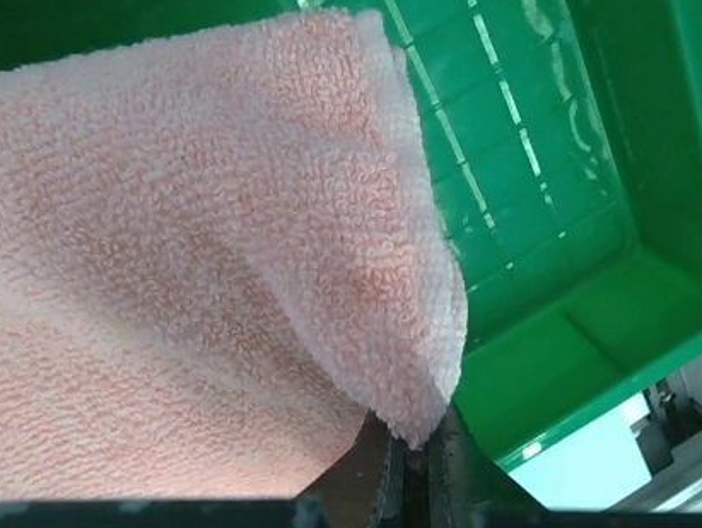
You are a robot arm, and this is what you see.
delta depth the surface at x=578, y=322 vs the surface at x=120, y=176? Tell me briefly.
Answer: The surface at x=578, y=322 sits deeper in the scene than the surface at x=120, y=176, by 0.128 metres.
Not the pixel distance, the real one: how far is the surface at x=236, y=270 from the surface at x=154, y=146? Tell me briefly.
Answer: The Euclidean distance from the surface at x=236, y=270 to the surface at x=154, y=146 measures 0.032 metres.
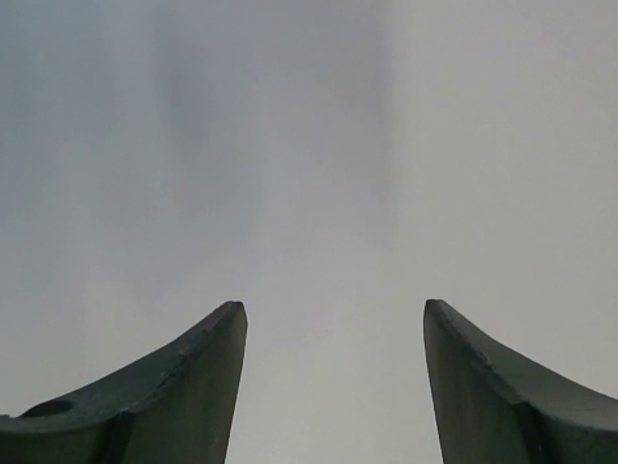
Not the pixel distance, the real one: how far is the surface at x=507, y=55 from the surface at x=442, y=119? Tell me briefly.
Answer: The Euclidean distance from the surface at x=507, y=55 to the surface at x=442, y=119 measures 0.045 metres.
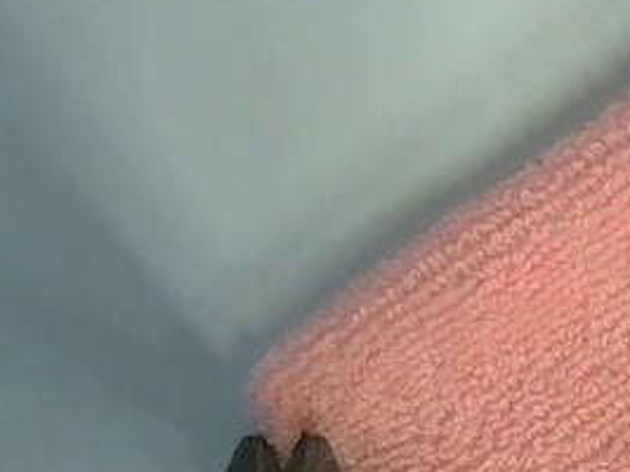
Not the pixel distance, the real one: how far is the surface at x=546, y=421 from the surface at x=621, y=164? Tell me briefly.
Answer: The Euclidean distance from the surface at x=546, y=421 to the surface at x=621, y=164 measures 0.041 metres.
